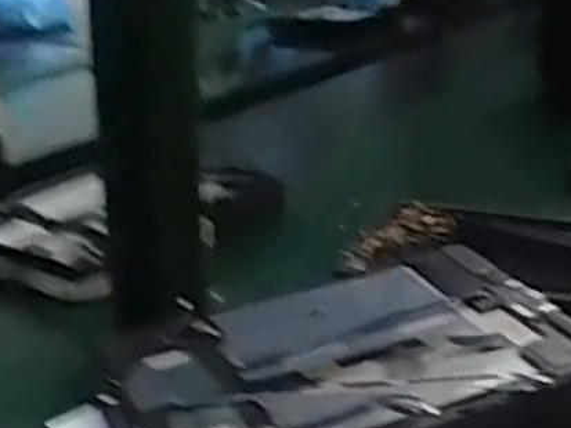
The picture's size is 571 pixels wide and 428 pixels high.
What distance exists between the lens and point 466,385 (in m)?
0.450

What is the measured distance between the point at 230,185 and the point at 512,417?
1.339ft

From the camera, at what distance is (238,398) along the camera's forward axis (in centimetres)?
44.8

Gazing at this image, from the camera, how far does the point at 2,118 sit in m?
1.588

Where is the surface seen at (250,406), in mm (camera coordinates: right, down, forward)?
(-16, 92, 443)

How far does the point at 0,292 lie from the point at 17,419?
138 mm

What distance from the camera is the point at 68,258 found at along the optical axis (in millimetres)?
639

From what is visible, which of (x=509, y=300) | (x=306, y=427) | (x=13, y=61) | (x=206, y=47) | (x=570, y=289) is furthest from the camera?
(x=206, y=47)

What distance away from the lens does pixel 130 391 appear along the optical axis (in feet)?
1.504

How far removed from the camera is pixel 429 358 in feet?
1.551

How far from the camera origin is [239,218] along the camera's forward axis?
0.781 meters

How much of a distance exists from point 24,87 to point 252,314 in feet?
3.781

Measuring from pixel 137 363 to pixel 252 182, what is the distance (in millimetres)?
342

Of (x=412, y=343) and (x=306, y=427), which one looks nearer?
(x=306, y=427)

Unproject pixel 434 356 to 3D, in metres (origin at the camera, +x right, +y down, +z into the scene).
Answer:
(0.076, 0.073, 0.473)

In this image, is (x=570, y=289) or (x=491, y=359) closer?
(x=491, y=359)

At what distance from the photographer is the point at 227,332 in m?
0.502

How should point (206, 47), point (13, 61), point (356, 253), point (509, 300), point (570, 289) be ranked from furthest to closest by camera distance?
1. point (206, 47)
2. point (13, 61)
3. point (356, 253)
4. point (570, 289)
5. point (509, 300)

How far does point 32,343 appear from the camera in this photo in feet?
2.450

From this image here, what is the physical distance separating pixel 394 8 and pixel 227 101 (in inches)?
15.11

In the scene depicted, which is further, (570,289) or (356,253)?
(356,253)

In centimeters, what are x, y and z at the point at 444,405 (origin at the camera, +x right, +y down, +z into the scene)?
(7.5, 9.1, 43.8)

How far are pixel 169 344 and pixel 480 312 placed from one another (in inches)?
6.72
